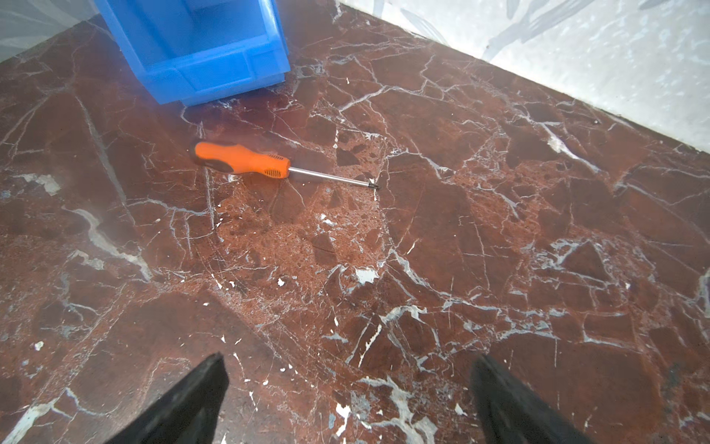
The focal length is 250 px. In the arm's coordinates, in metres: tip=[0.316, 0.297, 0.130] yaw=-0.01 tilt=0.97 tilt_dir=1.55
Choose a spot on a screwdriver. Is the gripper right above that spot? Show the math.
Screwdriver: at (235, 159)
Spot straight below the gripper: (339, 367)
Gap right in the image ≈ -0.114 m
Gap up in the image ≈ 0.183 m
Image right, in the arm's axes = (cos(yaw), sin(yaw)) = (cos(-0.01), sin(-0.01)) = (1.000, -0.010)
Image up, in the arm's axes = (-sin(yaw), cos(yaw)) = (0.010, 1.000)
Move = gap right × image right + gap up × image up = -0.114 × (1.000, -0.010) + 0.183 × (0.010, 1.000) = (-0.112, 0.184) m
New position = tip + move = (0.316, 0.297) + (-0.112, 0.184) = (0.204, 0.481) m
Length of the move = √((-0.112)² + 0.184²) = 0.215 m
Lined up (within 0.02 m)? 0.215 ≥ 0.02, so no
